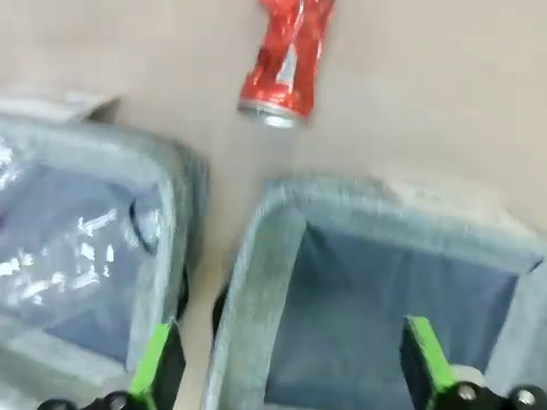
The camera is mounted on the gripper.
How far is pixel (358, 130) from the red can seen at (288, 41) in m? Just the number. 0.091
what is distance of the red can seen at (288, 41) to the camera
Report lengths in m. Just the number. 0.270
How far apart are pixel (161, 282) and pixel (44, 0) in real space, point to point in m? Just the number. 0.294
Checking: how far is pixel (358, 130) from my camera right now in m? Just the number. 0.312
Is pixel (161, 282) or pixel (44, 0) the nearer one? pixel (161, 282)
In this picture, how far from the camera is pixel (288, 120) in m? Just the number. 0.311
